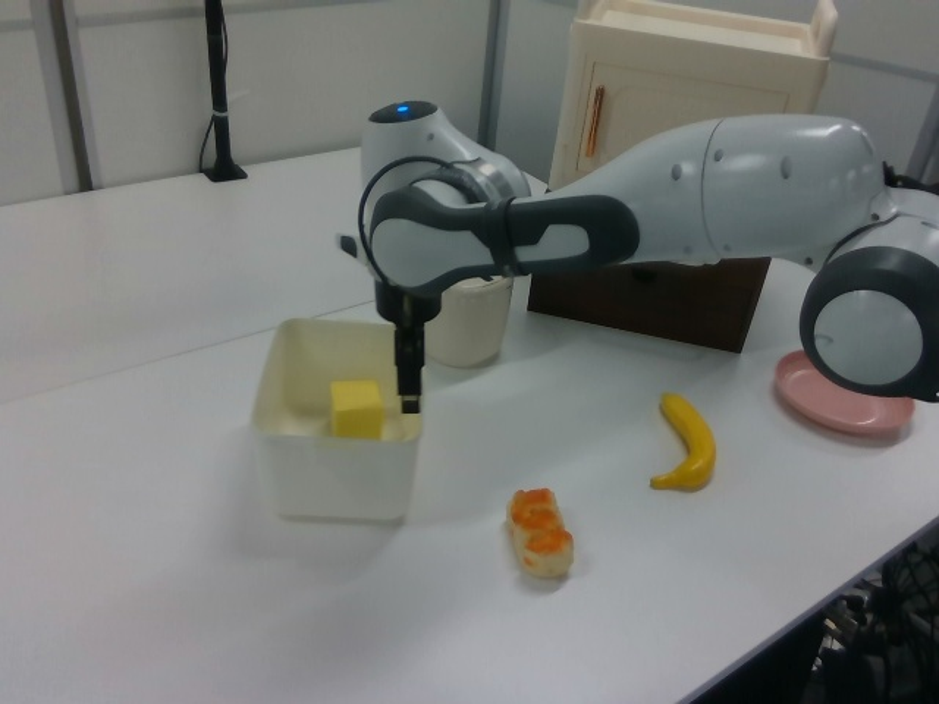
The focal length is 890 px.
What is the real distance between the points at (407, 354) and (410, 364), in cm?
1.3
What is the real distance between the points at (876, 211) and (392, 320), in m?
0.510
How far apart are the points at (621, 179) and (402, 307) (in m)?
0.339
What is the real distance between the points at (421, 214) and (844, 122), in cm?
33.7
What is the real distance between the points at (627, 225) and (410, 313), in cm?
33.8
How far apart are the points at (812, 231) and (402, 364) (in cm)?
46.4
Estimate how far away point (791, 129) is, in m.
0.645
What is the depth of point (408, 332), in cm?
98.1
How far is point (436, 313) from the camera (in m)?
0.986
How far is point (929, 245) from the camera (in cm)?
60.3
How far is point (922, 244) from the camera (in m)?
0.603
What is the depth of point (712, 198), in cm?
66.7
